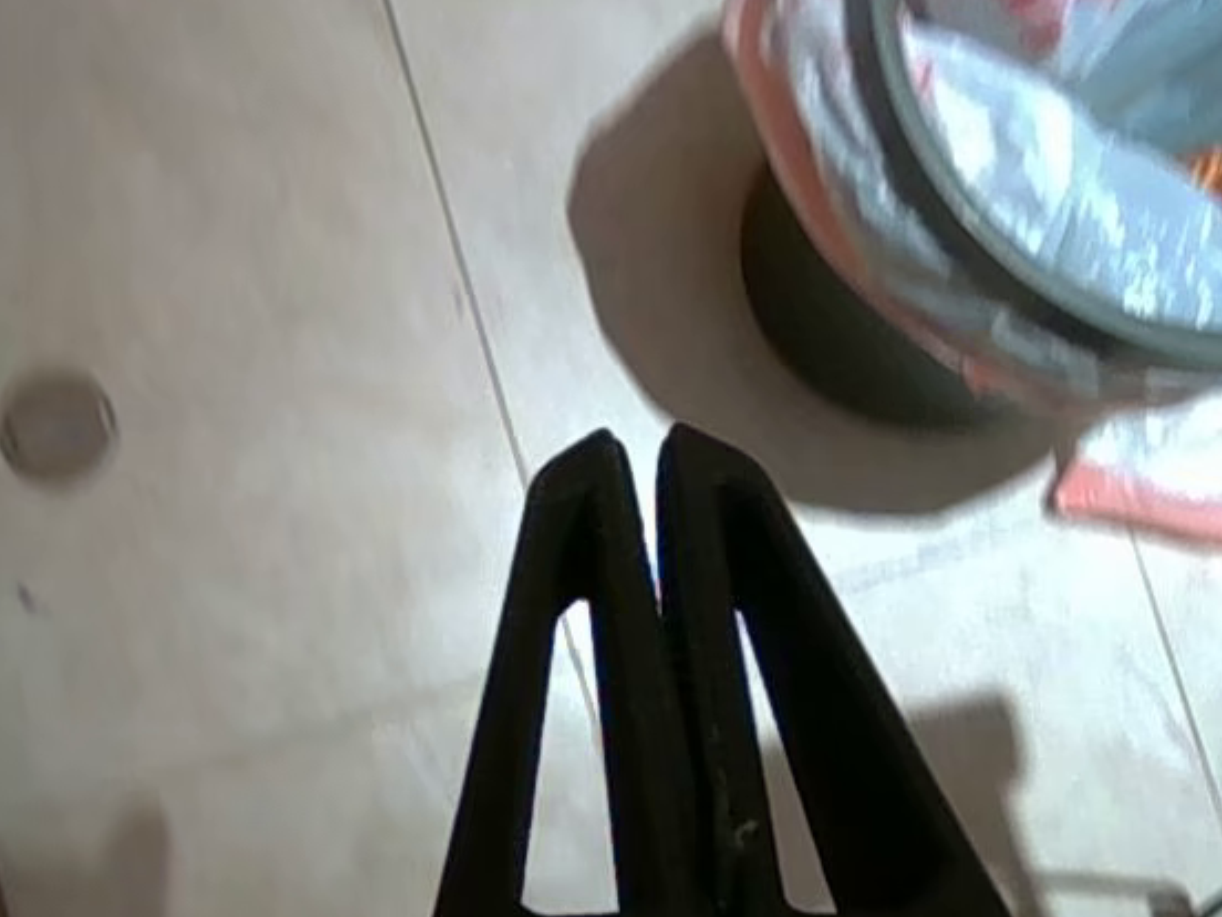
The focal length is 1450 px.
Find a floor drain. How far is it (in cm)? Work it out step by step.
Location: (56, 428)
Edges: (56, 371), (56, 483)
Size in pixels = 483 - 371 = 112 px
Real size ≈ 5.8 cm
Distance = focal length * real size / size in pixels = 1450 * 5.8 / 112 = 75.1 cm
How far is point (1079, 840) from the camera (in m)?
0.734
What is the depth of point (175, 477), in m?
0.728
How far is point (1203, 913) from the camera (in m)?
0.736
